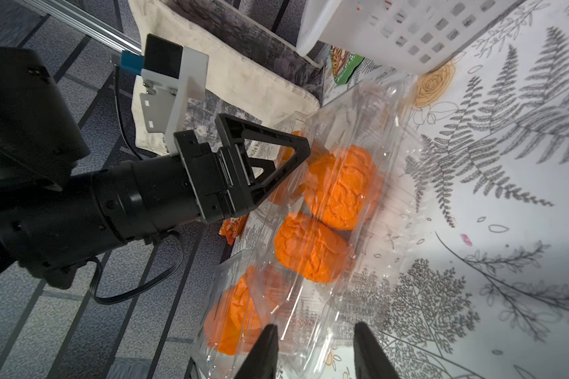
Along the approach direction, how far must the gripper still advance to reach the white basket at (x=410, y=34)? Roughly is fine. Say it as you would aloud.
five inches
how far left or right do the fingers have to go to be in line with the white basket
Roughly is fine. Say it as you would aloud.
right by three inches
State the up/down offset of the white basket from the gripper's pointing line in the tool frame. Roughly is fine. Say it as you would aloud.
up by five inches
